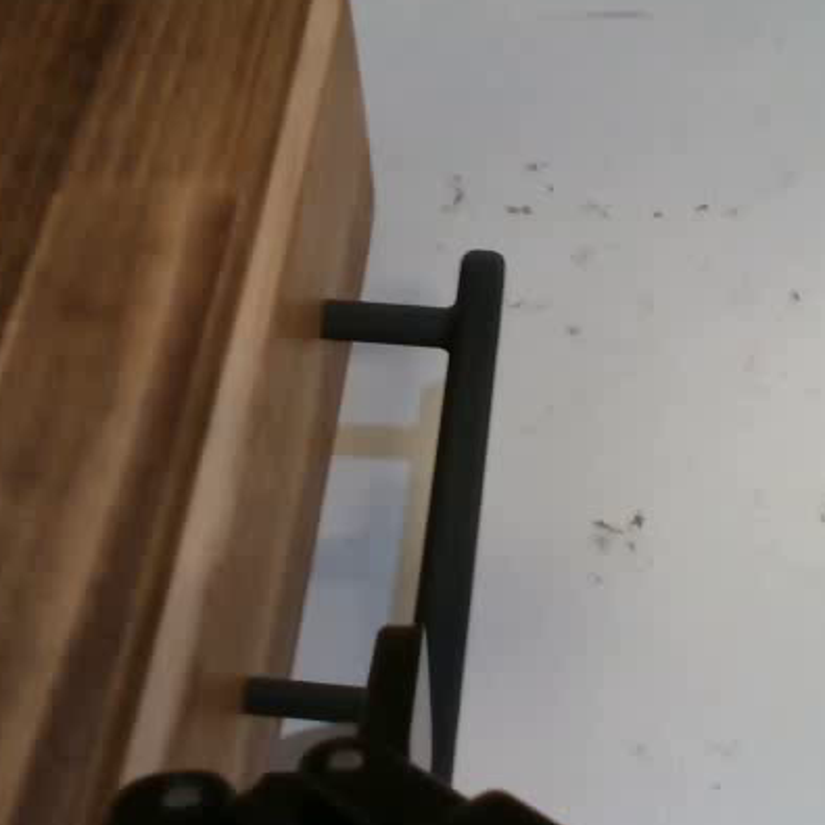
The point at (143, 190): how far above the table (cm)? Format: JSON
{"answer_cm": 13.7}
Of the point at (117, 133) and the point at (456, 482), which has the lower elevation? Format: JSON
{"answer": "point at (456, 482)"}
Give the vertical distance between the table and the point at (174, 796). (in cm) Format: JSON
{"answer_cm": 25.0}
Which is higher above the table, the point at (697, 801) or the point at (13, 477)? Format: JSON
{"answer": "point at (13, 477)"}
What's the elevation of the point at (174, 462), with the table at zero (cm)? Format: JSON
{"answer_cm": 13.0}
